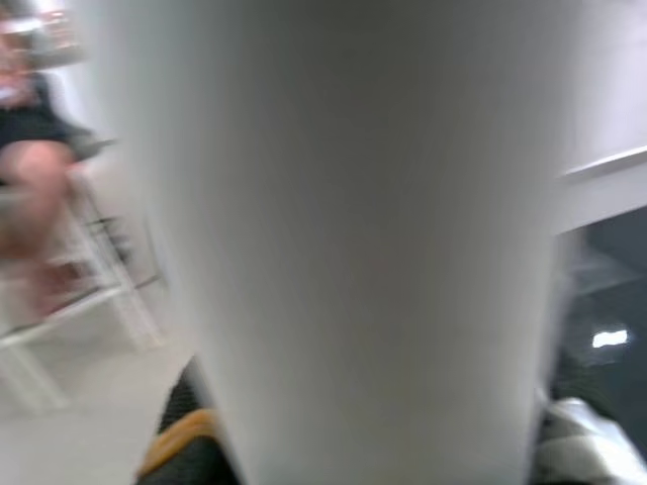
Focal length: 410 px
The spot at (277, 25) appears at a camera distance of 3 centimetres.
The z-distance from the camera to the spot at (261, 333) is 5 centimetres.
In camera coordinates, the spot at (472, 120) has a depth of 4 centimetres.
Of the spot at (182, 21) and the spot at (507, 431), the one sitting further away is the spot at (507, 431).
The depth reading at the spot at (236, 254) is 5 centimetres.
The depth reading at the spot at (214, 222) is 5 centimetres.
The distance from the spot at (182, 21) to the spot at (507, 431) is 7 centimetres.
